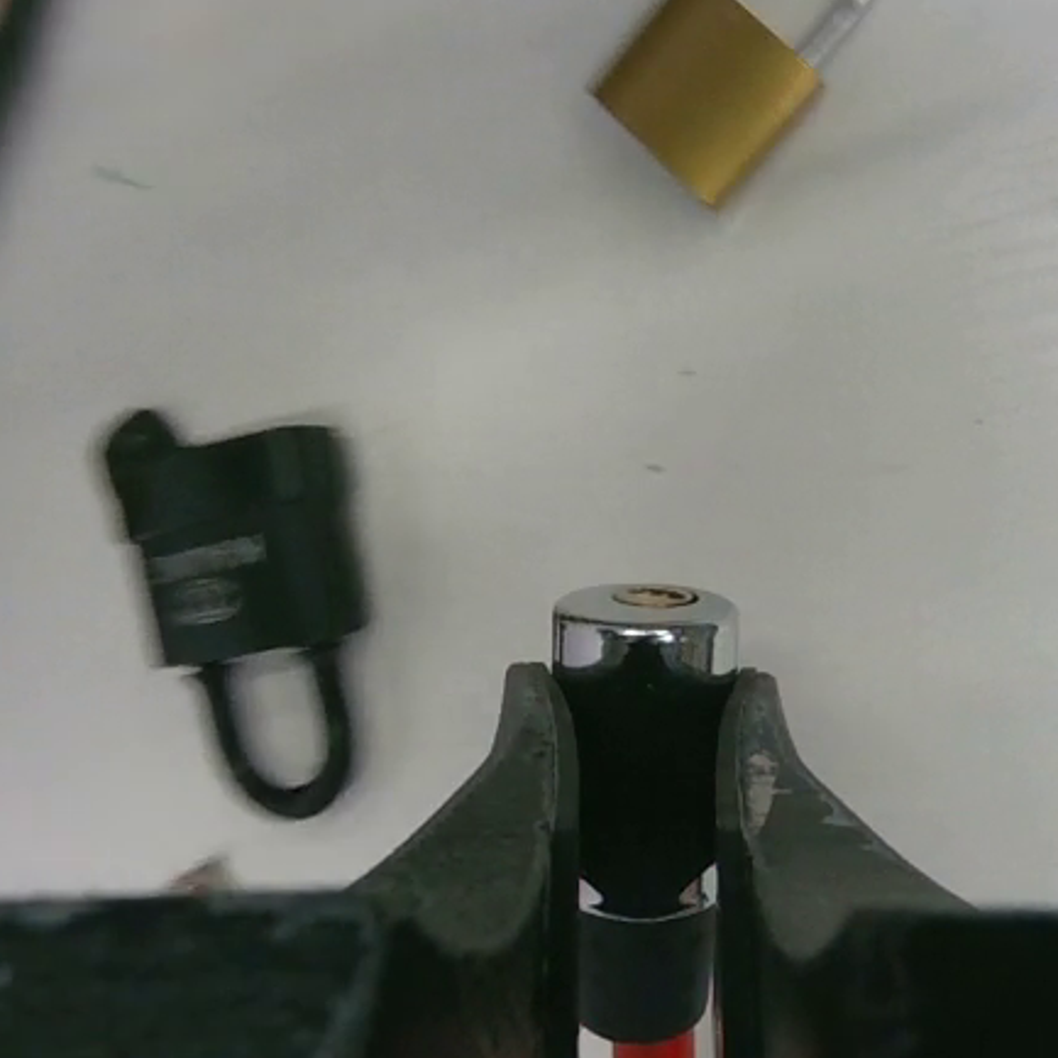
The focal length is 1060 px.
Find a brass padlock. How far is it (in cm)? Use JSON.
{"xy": [712, 86], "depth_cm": 20.2}
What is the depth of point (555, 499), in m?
0.230
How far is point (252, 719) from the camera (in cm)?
26.4
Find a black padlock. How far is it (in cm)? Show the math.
Location: (235, 502)
Edges: (219, 441), (324, 808)
Apparent size = sqrt((324 - 219)**2 + (808 - 441)**2) = 382 px
Physical size ~ 8.7 cm
Distance from the camera = focal length * physical size / apparent size = 1060 * 8.7 / 382 = 24.1 cm
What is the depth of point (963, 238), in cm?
19.5
